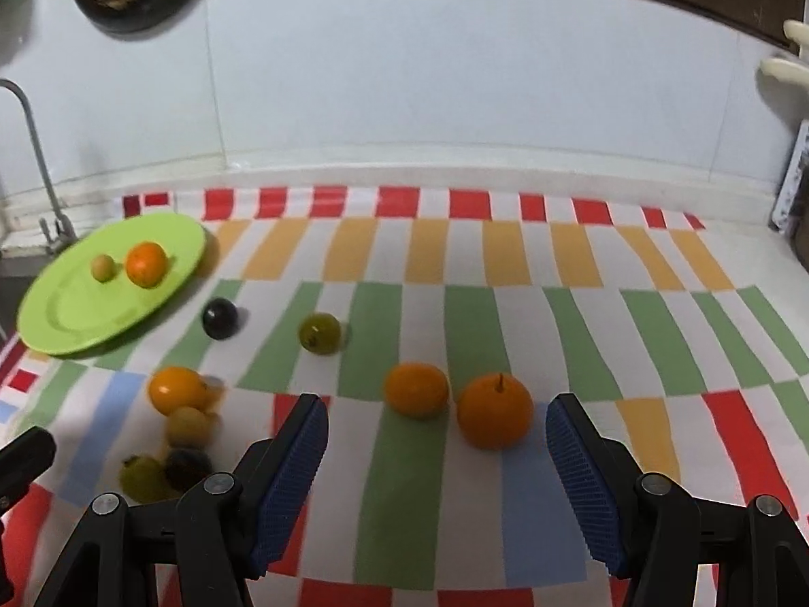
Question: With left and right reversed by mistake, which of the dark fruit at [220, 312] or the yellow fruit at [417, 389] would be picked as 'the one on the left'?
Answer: the yellow fruit

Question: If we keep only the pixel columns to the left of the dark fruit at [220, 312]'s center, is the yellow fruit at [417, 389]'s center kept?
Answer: no

